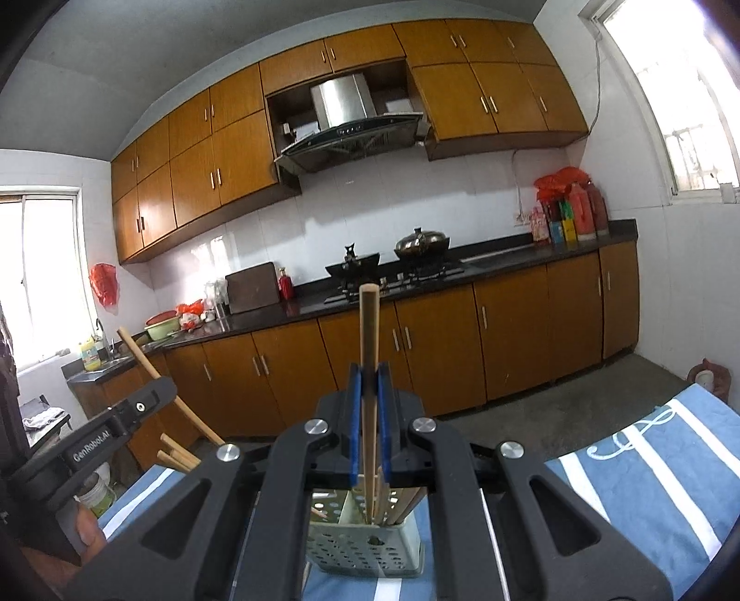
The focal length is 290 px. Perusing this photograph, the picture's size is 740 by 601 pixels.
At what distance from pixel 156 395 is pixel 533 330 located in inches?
59.51

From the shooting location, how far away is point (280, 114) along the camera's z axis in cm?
158.4

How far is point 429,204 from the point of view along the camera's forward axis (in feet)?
5.760

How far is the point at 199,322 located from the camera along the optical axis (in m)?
1.903

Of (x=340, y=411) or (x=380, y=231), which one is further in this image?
(x=380, y=231)

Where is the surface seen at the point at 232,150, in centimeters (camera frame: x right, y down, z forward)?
(-83.9, -93.1, 142.5)

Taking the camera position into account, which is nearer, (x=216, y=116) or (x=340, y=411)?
(x=340, y=411)

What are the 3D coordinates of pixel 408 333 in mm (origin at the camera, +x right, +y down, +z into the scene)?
(190, 149, 1340)

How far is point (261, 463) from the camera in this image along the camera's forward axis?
6.6 cm

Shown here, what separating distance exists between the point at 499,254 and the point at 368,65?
1435 millimetres

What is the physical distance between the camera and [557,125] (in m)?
1.223

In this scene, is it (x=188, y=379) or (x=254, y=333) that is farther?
(x=188, y=379)

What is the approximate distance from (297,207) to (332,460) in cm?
195.9

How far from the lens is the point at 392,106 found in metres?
1.647

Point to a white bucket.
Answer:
[97,495]

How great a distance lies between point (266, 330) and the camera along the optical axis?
4.582ft

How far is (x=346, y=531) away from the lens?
0.187 meters

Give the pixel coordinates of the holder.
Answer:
[366,550]

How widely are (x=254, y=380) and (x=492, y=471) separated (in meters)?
1.604
